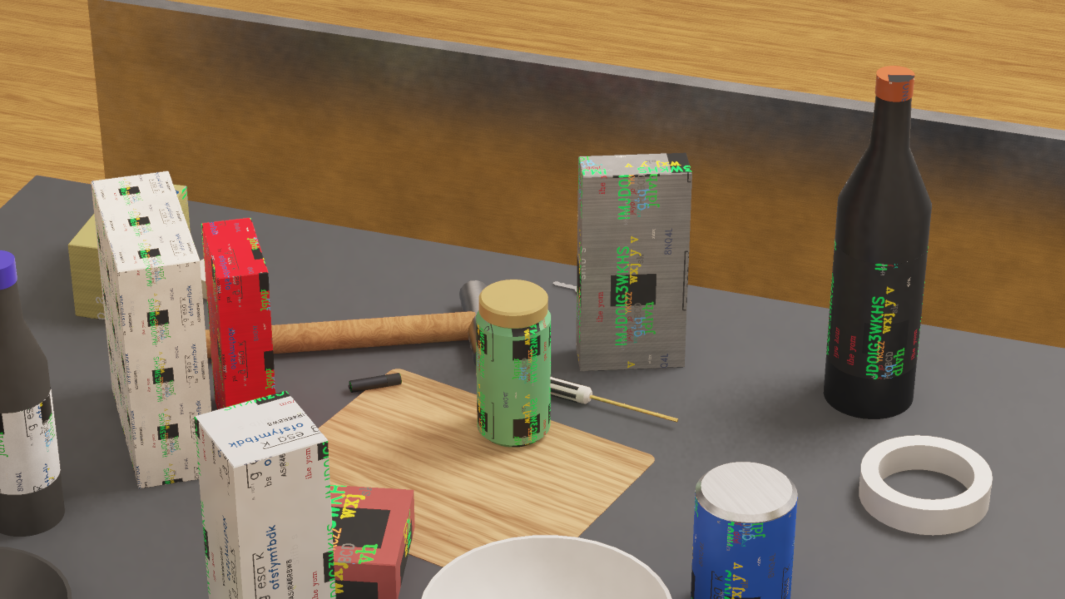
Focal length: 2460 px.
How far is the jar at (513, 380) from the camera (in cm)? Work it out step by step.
Real size ≈ 13.8 cm
Edges: (513, 279), (513, 447)
Size in the image = 447 − 279 = 168 px
Depth = focal length × real size / size in the image = 2460 × 13.8 / 168 = 202.1 cm
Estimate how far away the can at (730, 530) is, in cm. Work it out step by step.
Real size ≈ 7.3 cm
Edges: (693, 529), (794, 533)
Size in the image = √((794 − 693)² + (533 − 529)²) = 101 px
Depth = focal length × real size / size in the image = 2460 × 7.3 / 101 = 177.8 cm
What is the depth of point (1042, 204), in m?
2.270
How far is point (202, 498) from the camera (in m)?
1.752
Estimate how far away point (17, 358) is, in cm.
184.6
